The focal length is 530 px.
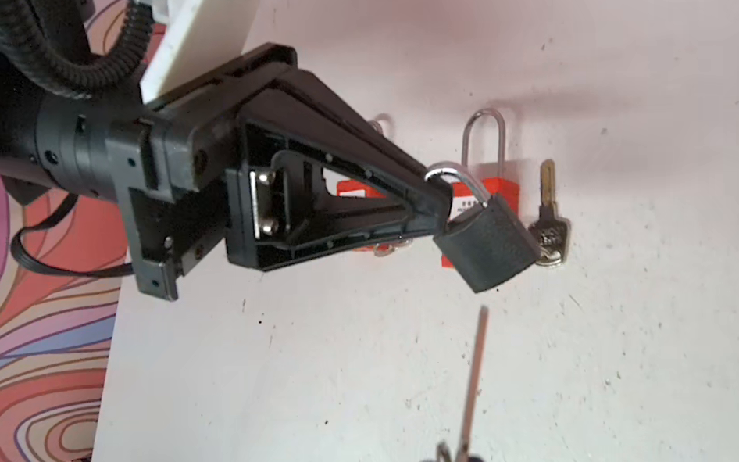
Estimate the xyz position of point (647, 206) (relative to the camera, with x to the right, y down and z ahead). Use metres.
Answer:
(0.128, -0.010, 0.226)

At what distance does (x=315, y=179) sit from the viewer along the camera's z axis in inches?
8.90

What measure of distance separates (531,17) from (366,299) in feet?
0.665

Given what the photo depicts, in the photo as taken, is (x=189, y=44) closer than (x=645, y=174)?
Yes

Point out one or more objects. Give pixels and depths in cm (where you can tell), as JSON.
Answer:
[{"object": "key", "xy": [473, 370]}, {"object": "black padlock", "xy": [490, 241], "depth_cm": 19.4}]

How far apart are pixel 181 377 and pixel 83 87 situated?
436mm

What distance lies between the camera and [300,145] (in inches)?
7.58

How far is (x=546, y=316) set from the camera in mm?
262

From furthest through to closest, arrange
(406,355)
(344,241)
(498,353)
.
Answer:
(406,355), (498,353), (344,241)

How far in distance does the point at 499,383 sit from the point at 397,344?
81mm

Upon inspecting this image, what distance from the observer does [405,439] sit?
1.070 feet

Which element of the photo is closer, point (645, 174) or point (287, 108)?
point (287, 108)

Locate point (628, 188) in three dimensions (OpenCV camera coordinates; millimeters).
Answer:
(123, -19, 235)

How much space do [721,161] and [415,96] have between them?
0.664 feet

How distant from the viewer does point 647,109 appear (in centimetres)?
23.1

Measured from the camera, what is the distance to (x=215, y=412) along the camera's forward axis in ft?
1.666

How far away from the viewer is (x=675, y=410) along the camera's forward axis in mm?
210

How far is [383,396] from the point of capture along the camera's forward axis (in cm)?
34.5
